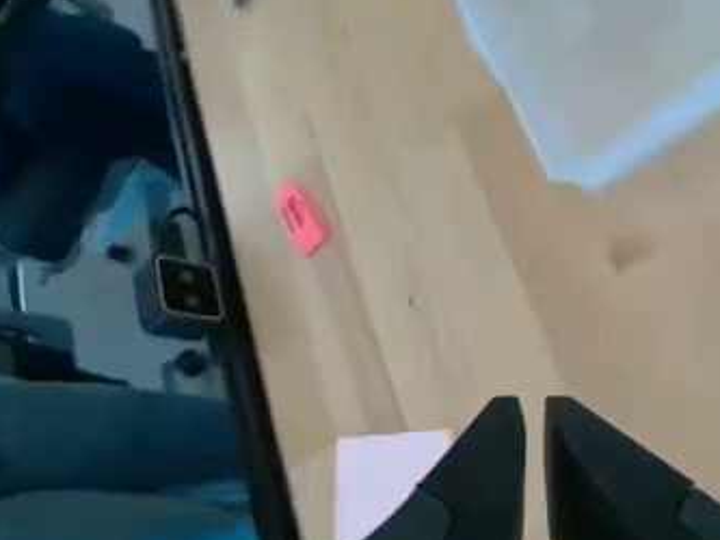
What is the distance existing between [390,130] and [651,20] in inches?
6.49

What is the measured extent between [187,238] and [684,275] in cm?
34.2

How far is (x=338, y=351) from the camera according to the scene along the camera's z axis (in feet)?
1.39

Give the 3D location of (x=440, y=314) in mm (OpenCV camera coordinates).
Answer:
(45, 24, 381)

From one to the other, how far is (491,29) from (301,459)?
275mm

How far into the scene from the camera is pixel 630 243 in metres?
0.32

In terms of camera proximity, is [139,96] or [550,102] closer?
[550,102]

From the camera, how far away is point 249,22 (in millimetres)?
550

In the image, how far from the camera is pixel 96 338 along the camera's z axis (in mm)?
1891

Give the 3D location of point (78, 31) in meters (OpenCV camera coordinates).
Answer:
(-0.424, -0.367, 1.176)

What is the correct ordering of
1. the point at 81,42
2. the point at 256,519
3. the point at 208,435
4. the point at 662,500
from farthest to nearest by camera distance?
the point at 81,42 → the point at 208,435 → the point at 256,519 → the point at 662,500

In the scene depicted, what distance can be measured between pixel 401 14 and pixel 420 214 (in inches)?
5.42

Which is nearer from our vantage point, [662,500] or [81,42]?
[662,500]

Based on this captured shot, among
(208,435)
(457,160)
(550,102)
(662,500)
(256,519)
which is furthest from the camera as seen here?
(208,435)

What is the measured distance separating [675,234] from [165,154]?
1.25 metres

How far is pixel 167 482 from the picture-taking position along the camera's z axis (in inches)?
40.30

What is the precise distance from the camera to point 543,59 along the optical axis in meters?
0.37

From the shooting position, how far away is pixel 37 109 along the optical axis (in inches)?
49.13

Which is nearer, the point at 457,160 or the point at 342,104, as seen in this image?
the point at 457,160

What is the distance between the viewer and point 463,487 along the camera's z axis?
70 millimetres

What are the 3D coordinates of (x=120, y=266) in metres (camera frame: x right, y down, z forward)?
(-0.621, -0.006, 1.979)

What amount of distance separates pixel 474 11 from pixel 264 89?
174 millimetres

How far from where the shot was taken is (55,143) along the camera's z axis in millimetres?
1338
